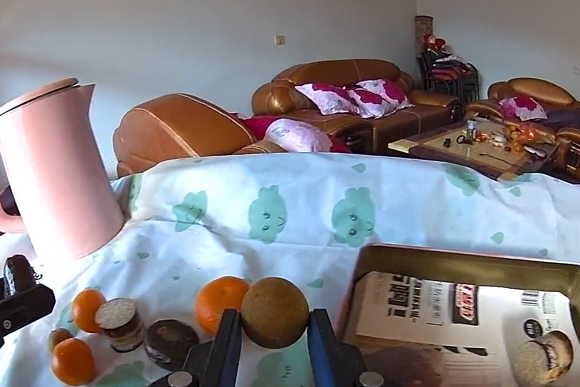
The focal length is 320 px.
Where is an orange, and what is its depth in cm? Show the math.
Location: (226, 292)
Edges: (197, 322), (240, 279)
Size in pixels = sqrt((240 - 197)^2 + (322 - 279)^2) = 61 px
Physical size: about 4.4 cm
Depth = focal length * physical size / size in pixels = 320 * 4.4 / 61 = 23.1 cm
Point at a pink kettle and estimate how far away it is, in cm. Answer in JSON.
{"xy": [70, 212], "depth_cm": 33.0}
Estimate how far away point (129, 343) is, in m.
0.217
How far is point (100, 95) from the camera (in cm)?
186.0
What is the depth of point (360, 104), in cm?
235.1
